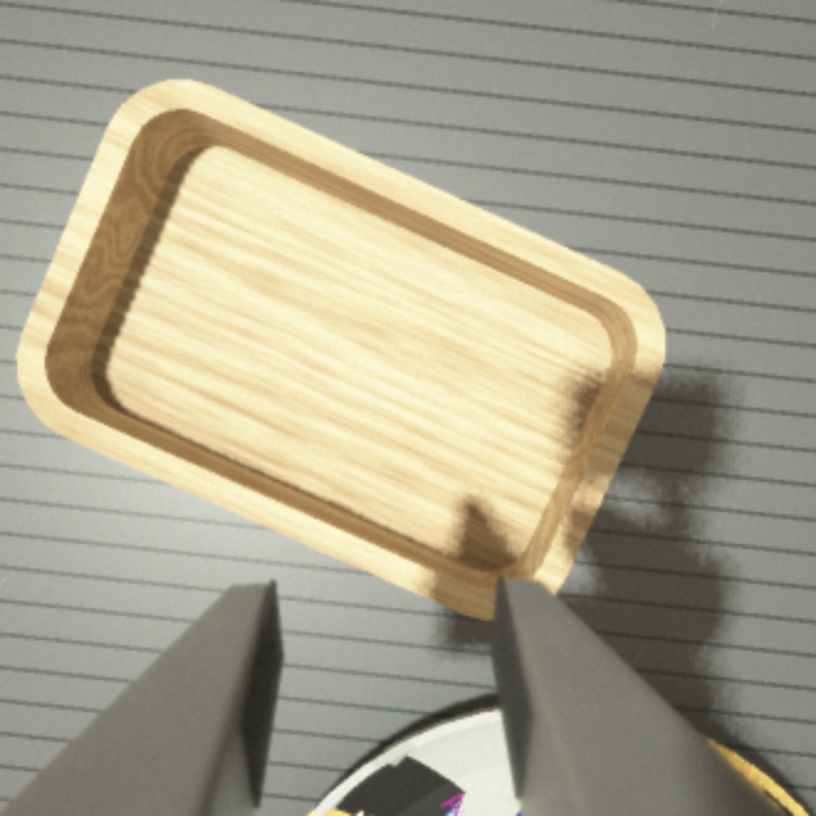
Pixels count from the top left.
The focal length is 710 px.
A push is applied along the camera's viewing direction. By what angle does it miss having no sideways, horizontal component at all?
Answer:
around 1 degree
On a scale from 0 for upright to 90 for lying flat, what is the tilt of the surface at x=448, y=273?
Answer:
around 90 degrees
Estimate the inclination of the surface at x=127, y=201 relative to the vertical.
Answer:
around 0 degrees
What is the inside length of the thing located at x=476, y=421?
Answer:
around 16.0 centimeters
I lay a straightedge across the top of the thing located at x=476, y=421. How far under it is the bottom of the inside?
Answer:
around 2.9 centimeters
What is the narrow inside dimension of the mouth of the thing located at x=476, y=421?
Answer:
around 9.5 centimeters
